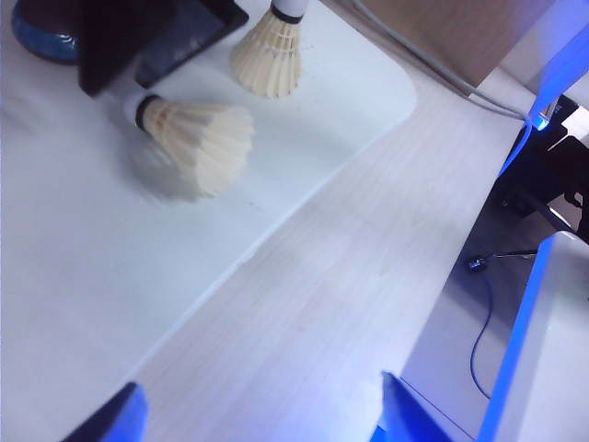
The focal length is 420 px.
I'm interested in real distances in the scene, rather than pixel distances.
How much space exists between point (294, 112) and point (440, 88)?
0.29 m

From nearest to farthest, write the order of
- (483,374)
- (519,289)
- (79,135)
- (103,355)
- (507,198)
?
1. (103,355)
2. (79,135)
3. (483,374)
4. (519,289)
5. (507,198)

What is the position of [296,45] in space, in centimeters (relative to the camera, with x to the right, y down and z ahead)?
(-0.5, -15.1, 35.9)

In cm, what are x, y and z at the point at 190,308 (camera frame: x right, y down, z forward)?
(-6.7, 5.2, 25.3)

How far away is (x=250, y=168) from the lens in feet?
1.04

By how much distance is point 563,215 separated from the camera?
1.57m

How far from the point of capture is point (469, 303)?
1.33 m

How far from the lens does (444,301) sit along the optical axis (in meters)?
1.29

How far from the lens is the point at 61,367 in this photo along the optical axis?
8.48 inches

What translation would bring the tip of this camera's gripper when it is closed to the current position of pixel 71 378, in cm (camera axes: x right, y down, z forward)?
(-10.9, 4.2, 12.0)

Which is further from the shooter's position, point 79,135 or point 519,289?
point 519,289

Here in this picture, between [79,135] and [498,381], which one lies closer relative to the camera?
[79,135]

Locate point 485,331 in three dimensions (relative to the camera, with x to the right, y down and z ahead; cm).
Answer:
(56.5, 33.9, 129.7)

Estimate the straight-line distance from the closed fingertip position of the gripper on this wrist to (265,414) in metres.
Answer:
0.22

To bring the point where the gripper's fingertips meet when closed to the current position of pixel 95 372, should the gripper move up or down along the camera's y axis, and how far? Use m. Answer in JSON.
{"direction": "down", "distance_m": 0.041}

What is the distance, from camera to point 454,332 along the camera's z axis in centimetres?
125.3

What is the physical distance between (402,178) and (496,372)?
1.03 m

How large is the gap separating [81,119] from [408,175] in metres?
0.32

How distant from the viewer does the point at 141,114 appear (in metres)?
0.28

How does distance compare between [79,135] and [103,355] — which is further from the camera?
[79,135]

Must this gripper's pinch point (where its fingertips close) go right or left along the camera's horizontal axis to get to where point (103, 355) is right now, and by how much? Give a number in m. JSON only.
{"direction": "left", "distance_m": 0.097}

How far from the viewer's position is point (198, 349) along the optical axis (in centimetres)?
30.0

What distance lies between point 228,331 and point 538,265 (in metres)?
0.38

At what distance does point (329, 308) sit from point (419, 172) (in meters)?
0.21

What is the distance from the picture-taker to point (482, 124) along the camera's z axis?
558 mm

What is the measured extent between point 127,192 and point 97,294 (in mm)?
70

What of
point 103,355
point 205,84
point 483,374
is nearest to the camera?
point 103,355
